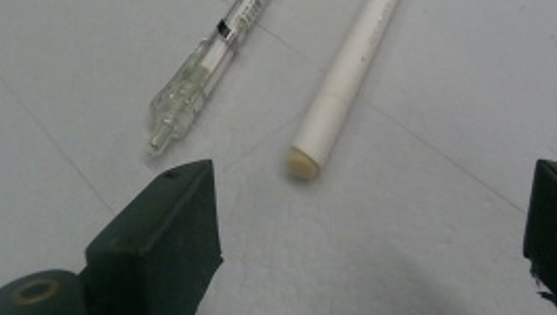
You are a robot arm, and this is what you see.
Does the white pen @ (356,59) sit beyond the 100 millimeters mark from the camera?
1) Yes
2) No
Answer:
1) Yes
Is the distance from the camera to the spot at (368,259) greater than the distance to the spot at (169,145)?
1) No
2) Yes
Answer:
1) No
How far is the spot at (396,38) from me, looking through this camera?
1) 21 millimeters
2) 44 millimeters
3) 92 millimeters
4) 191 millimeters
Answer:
4) 191 millimeters
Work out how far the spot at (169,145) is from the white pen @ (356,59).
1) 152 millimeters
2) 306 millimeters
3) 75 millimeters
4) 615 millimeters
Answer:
3) 75 millimeters
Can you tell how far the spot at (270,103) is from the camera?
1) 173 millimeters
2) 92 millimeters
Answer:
1) 173 millimeters
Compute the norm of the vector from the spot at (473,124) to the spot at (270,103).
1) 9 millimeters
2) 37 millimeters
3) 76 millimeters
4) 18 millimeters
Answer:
3) 76 millimeters
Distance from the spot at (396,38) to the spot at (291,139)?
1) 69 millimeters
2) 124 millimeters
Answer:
1) 69 millimeters
